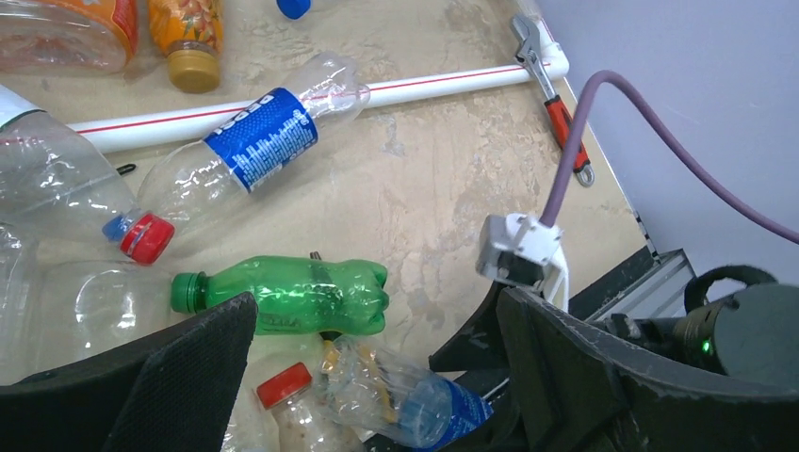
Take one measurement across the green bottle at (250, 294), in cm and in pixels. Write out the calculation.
Physical size ≈ 16.2 cm
Opposite edges: (171, 294), (387, 296)
Size in pixels = √((387 - 171)² + (296 - 294)²) = 216 px
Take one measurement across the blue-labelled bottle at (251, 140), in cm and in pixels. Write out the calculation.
Physical size ≈ 5.1 cm
Opposite edges: (235, 116), (274, 173)
Size in pixels = √((274 - 235)² + (173 - 116)²) = 69 px
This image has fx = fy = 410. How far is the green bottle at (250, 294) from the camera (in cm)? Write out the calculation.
Distance = focal length × physical size / size in pixels = 410 × 16.2 / 216 = 30.8 cm
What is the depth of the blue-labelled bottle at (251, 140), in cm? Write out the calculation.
Distance = focal length × physical size / size in pixels = 410 × 5.1 / 69 = 30.3 cm
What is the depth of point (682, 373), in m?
0.07
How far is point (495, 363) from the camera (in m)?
0.31
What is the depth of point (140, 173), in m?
0.33
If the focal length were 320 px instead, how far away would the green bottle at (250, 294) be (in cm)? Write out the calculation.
Distance = focal length × physical size / size in pixels = 320 × 16.2 / 216 = 24.0 cm
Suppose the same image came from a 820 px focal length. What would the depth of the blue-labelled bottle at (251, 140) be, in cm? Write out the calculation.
Distance = focal length × physical size / size in pixels = 820 × 5.1 / 69 = 60.6 cm
